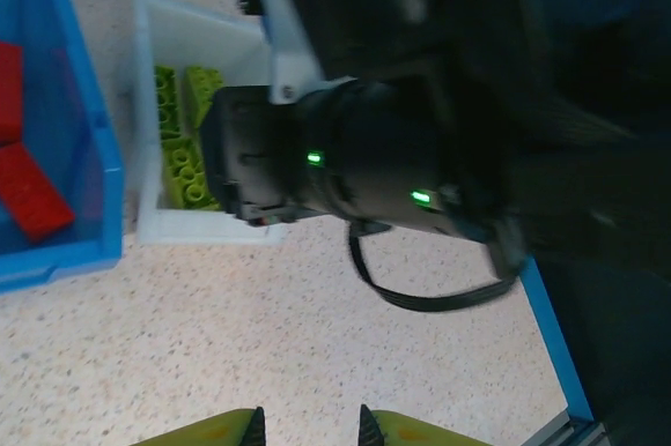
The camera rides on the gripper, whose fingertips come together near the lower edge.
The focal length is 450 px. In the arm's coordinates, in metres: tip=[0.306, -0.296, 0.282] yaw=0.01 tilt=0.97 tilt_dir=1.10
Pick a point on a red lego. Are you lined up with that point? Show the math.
Red lego: pixel (41, 210)
Going straight down, the gripper lands at: (98, 428)
Gap right in the picture ≈ -0.062 m
Gap up in the picture ≈ 0.140 m
Picture right, in the arm's axes = (cos(yaw), sin(yaw)) = (cos(0.01), sin(0.01)) = (1.000, 0.010)
Picture up, in the arm's axes = (-sin(yaw), cos(yaw)) = (-0.010, 1.000)
Move = gap right * picture right + gap up * picture up = -0.062 * (1.000, 0.010) + 0.140 * (-0.010, 1.000) = (-0.063, 0.139) m
Goal = tip + move = (0.306, -0.296) + (-0.063, 0.139) = (0.243, -0.157) m
Distance to move = sqrt((-0.063)^2 + 0.139^2) = 0.153 m
Lined up (within 0.02 m)? 0.153 >= 0.02, so no
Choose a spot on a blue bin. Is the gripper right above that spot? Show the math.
Blue bin: pixel (68, 134)
Going straight down, the gripper lands at: (98, 428)
Gap right in the picture ≈ -0.055 m
Gap up in the picture ≈ 0.182 m
Picture right, in the arm's axes = (cos(yaw), sin(yaw)) = (cos(0.01), sin(0.01)) = (1.000, 0.010)
Picture up, in the arm's axes = (-sin(yaw), cos(yaw)) = (-0.010, 1.000)
Move = gap right * picture right + gap up * picture up = -0.055 * (1.000, 0.010) + 0.182 * (-0.010, 1.000) = (-0.057, 0.181) m
Goal = tip + move = (0.306, -0.296) + (-0.057, 0.181) = (0.249, -0.115) m
Distance to move = sqrt((-0.057)^2 + 0.181^2) = 0.190 m
Lined up (within 0.02 m)? 0.190 >= 0.02, so no
